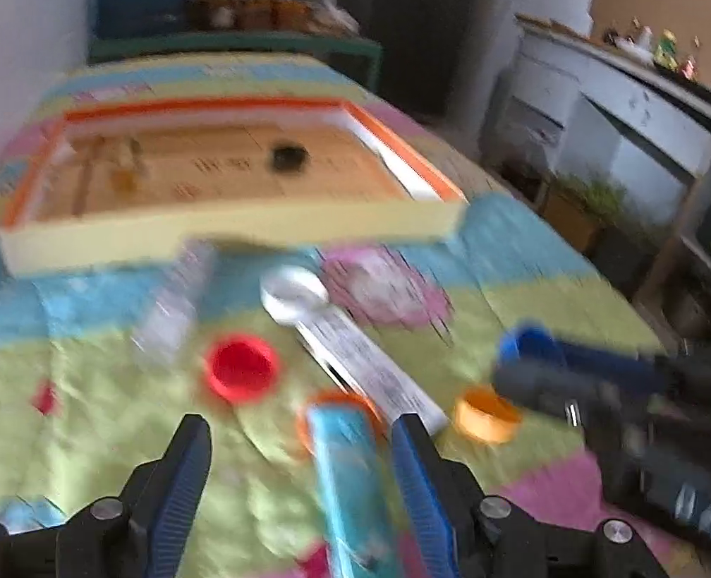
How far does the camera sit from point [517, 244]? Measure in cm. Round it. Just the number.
33

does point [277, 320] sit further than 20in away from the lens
no

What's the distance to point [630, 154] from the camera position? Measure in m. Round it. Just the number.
1.33

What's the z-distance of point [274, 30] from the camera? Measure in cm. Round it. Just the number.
106

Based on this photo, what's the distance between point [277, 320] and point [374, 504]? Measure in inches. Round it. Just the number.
4

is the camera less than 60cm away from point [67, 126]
yes

